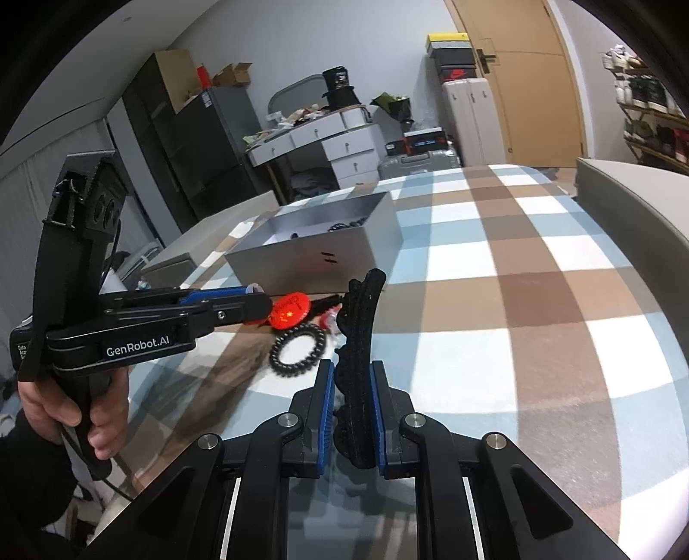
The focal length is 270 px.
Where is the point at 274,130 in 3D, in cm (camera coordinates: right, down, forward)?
(-58.4, -126.7, 163.7)

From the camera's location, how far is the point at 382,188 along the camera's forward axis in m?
0.53

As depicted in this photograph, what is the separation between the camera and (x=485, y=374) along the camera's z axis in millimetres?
141

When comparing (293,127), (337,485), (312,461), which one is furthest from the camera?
(293,127)

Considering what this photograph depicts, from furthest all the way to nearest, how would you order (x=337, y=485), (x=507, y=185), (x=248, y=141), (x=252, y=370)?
(x=248, y=141)
(x=507, y=185)
(x=252, y=370)
(x=337, y=485)

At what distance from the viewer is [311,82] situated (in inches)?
62.25

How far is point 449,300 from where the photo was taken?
0.20 meters

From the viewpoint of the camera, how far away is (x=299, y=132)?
5.044ft

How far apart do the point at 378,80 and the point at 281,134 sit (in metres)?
0.87

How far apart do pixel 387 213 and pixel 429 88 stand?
79.38 inches

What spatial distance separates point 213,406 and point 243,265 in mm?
161

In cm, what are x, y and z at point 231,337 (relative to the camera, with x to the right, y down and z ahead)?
(-12.9, 4.1, 26.2)

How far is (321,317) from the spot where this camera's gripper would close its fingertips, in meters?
0.11

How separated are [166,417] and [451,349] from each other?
0.845ft

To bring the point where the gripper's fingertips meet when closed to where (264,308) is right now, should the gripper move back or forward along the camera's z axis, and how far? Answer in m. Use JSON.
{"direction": "forward", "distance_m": 0.042}

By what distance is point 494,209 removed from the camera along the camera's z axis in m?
0.30

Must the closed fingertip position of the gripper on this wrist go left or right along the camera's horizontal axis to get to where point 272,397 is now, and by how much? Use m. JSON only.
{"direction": "left", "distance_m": 0.060}

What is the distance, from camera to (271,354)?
0.21 meters

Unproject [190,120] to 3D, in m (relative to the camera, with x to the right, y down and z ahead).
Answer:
(-1.383, -1.522, 1.560)

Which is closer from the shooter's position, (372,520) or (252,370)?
(372,520)

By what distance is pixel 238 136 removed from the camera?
1.72 meters

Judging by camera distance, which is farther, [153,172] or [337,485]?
[153,172]

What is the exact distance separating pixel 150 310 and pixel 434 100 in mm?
2209

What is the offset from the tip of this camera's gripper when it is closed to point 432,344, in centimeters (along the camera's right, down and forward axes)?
(5.4, -0.6, 4.6)

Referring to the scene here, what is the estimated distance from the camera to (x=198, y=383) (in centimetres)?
21.8

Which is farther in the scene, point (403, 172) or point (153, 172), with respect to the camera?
point (153, 172)

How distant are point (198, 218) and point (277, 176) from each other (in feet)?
3.29
